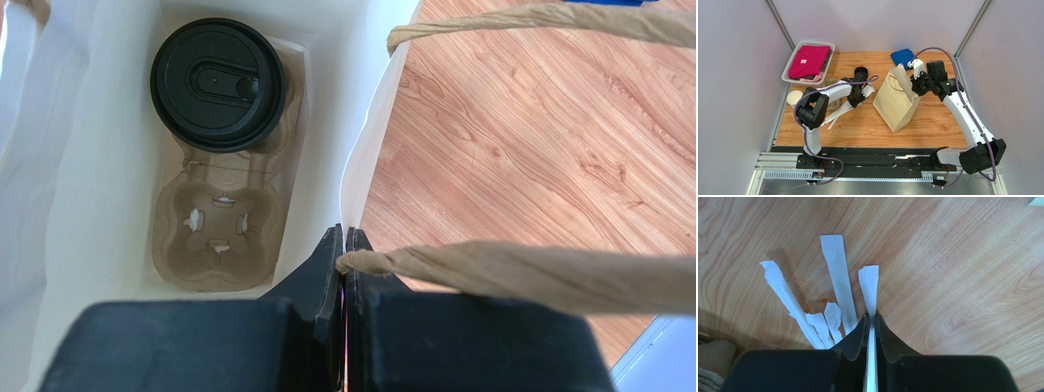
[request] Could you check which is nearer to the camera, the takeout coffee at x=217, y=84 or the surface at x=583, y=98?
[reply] takeout coffee at x=217, y=84
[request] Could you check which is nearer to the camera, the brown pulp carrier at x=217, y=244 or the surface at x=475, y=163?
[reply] brown pulp carrier at x=217, y=244
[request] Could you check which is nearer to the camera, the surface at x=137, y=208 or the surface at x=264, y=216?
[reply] surface at x=137, y=208
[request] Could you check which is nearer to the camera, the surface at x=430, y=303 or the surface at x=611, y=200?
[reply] surface at x=430, y=303
